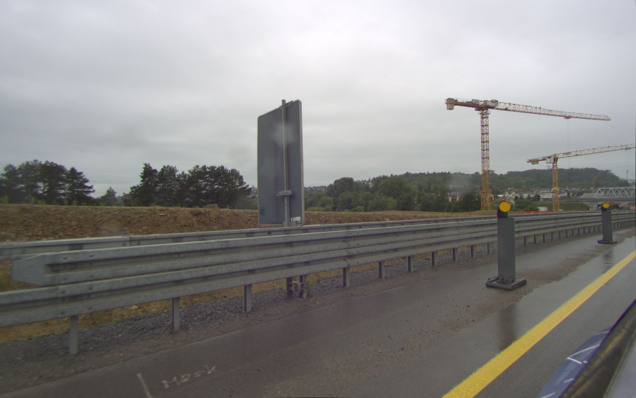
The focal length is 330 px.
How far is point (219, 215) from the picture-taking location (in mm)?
12709

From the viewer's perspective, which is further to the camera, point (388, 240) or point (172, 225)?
point (172, 225)

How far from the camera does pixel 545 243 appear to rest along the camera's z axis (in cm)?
1183

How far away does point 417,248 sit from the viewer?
7.12 m

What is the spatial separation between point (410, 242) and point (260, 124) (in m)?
3.83

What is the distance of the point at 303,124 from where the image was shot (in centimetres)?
535

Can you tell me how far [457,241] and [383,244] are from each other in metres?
3.00

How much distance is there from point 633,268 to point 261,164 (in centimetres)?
844

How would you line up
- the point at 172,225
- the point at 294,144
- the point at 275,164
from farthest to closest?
1. the point at 172,225
2. the point at 275,164
3. the point at 294,144

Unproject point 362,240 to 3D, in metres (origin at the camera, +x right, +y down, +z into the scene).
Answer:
(0.88, 0.79, 5.96)

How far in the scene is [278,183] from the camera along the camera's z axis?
5.80m

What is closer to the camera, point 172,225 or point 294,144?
point 294,144

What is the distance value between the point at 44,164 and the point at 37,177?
3831 mm

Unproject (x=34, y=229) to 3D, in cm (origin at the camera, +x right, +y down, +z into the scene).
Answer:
(-766, 91, 903)

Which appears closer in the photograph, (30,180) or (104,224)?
(104,224)

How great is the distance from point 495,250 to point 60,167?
9258 centimetres

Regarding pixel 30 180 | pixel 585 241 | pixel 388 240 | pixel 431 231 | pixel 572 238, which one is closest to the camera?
pixel 388 240

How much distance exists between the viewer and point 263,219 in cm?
614

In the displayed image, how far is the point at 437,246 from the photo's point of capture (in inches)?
298

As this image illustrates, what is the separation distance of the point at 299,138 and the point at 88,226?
319 inches

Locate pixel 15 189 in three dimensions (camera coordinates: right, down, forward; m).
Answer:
(-68.00, -1.18, 75.06)

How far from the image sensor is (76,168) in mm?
79513

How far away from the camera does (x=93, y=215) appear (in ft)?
33.9
